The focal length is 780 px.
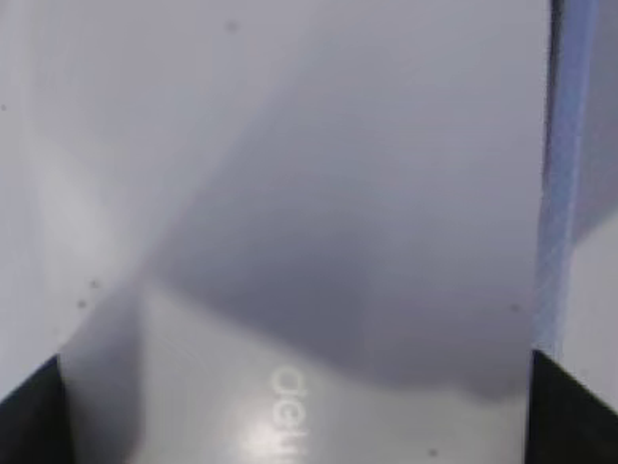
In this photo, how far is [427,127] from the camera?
0.288ft

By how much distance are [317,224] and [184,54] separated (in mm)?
24

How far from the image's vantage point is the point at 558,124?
121 mm

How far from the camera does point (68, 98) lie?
0.288ft

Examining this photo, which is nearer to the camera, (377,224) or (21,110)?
(377,224)

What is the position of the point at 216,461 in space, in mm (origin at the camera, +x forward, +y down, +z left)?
(103, 31, 12)

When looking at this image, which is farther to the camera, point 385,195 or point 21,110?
point 21,110

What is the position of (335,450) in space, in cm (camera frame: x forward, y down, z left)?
(10.2, 2.9, -0.3)

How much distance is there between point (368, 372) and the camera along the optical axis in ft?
0.321

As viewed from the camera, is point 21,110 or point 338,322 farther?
point 21,110

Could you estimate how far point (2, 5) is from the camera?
11.8 centimetres

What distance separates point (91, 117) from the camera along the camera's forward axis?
0.088 metres

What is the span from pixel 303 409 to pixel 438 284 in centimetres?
2.4

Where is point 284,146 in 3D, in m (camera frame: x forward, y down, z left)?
(0.088, -0.010, 0.003)

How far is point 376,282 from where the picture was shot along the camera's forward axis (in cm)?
9.3

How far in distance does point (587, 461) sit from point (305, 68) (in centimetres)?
5.3

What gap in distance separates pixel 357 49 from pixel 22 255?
7.7 centimetres

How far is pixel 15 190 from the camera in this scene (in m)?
0.129

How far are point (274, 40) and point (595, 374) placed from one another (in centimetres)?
9.0

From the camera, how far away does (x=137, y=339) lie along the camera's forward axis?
97 mm

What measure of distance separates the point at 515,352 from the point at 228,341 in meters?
0.036
